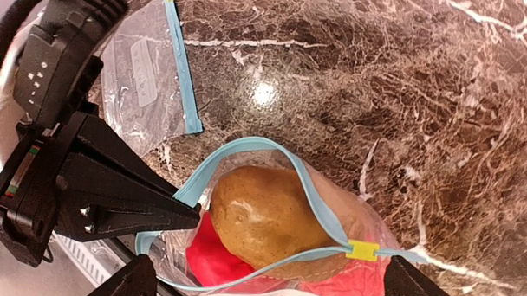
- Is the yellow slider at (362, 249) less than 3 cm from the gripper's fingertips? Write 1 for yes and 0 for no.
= 0
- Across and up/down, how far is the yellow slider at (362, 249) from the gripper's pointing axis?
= 4.5 cm right; 2.4 cm down
